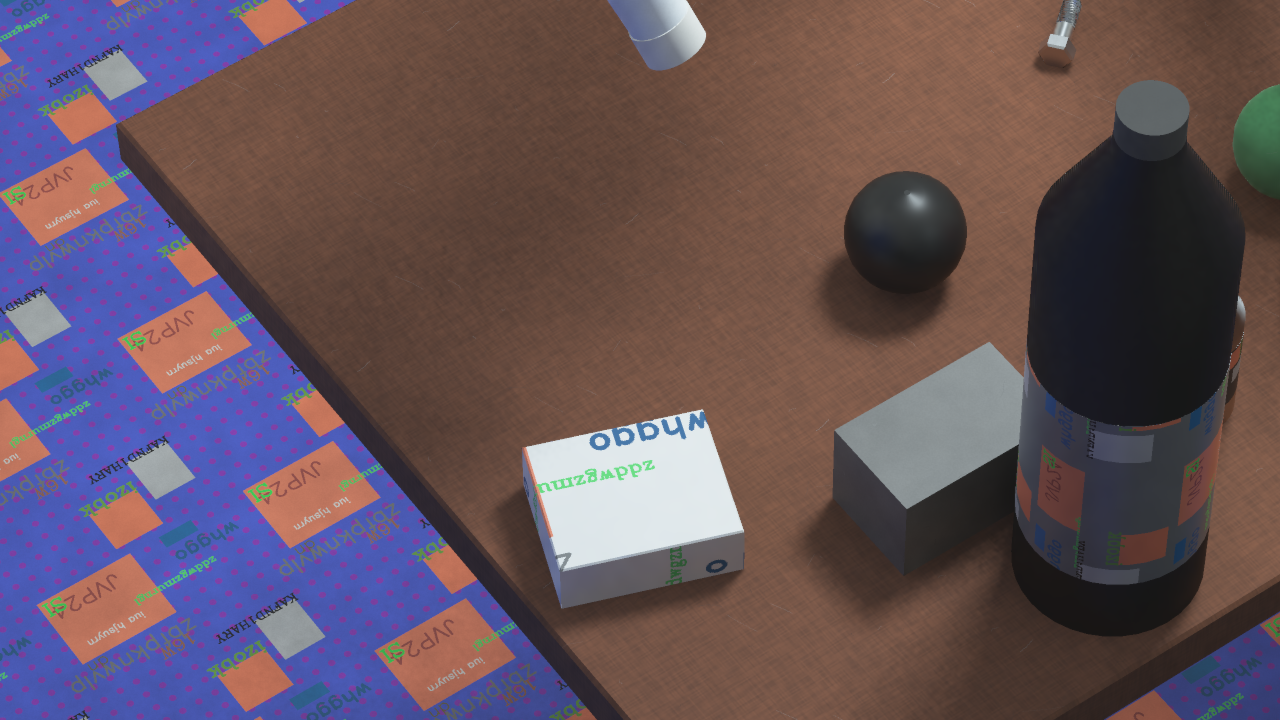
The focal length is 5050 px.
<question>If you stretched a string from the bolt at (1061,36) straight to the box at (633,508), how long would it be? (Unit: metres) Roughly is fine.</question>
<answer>0.4 m</answer>
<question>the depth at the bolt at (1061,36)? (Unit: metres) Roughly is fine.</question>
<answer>2.5 m</answer>
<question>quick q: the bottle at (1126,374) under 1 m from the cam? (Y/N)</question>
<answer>N</answer>
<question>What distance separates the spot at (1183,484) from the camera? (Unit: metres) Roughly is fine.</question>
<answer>2.2 m</answer>
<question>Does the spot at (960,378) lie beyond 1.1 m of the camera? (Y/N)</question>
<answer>Y</answer>
